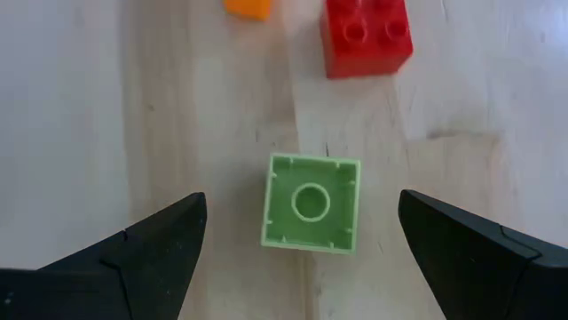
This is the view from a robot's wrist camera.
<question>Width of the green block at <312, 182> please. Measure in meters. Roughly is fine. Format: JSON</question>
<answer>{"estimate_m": 0.03}</answer>
